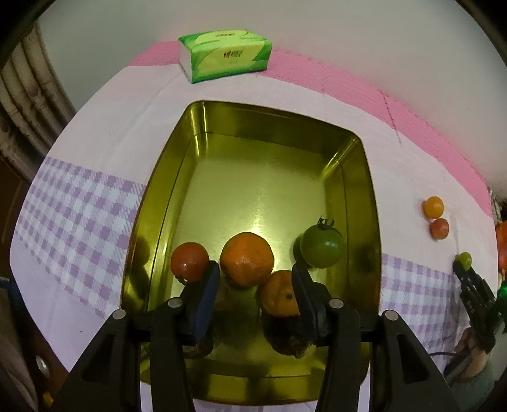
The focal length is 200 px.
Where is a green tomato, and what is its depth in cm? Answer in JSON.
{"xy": [323, 245], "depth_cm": 14.1}
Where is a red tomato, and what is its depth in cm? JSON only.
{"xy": [189, 259], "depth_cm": 12.7}
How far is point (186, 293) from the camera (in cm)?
8.4
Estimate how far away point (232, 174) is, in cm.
18.4
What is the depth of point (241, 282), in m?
0.129
